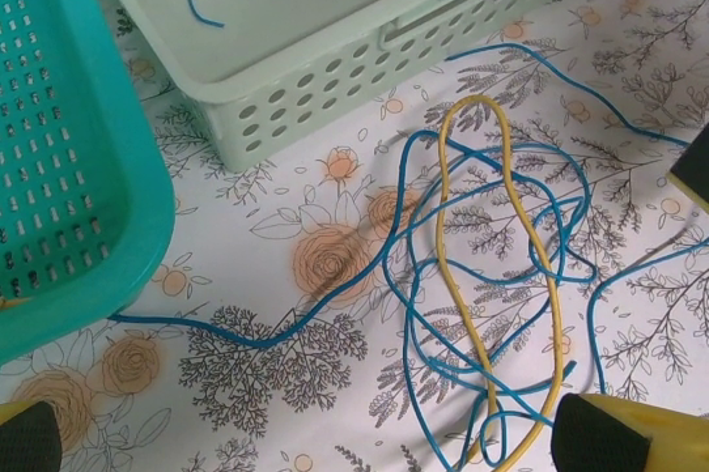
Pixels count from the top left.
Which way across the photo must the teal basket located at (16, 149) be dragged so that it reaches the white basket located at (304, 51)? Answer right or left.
right
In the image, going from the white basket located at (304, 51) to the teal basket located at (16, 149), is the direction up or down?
down
